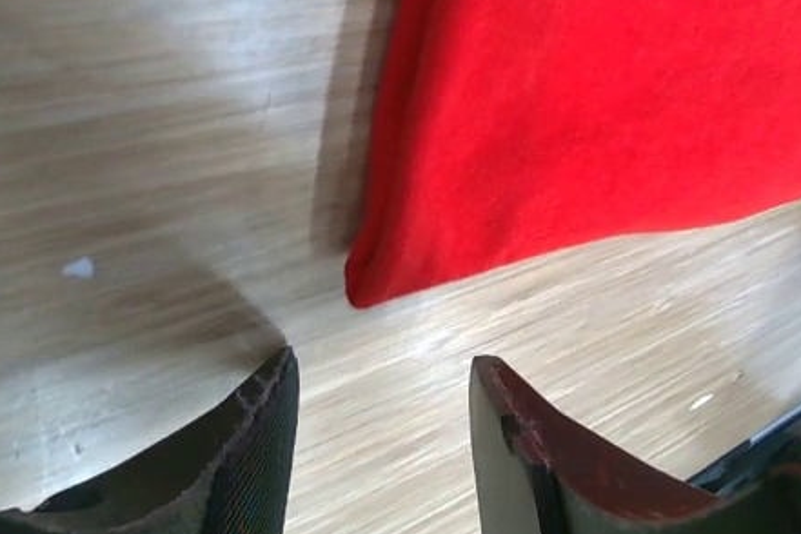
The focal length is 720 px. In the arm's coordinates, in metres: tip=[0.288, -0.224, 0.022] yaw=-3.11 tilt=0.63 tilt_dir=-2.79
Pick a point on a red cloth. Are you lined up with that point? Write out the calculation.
Red cloth: at (662, 33)
Spot straight below the gripper: (354, 327)
Offset right in the image ≈ 0.068 m
Offset up in the image ≈ 0.056 m
Image right, in the arm's axes = (cos(yaw), sin(yaw)) = (cos(-3.11), sin(-3.11)) = (-1.000, -0.032)
Image up, in the arm's axes = (-sin(yaw), cos(yaw)) = (0.032, -1.000)
Move = offset right * image right + offset up * image up = 0.068 * (-1.000, -0.032) + 0.056 * (0.032, -1.000) = (-0.066, -0.058) m
New position = tip + move = (0.288, -0.224) + (-0.066, -0.058) = (0.222, -0.282) m
Distance to move = sqrt((-0.066)^2 + (-0.058)^2) = 0.088 m
Lined up (within 0.02 m)? 0.088 >= 0.02, so no
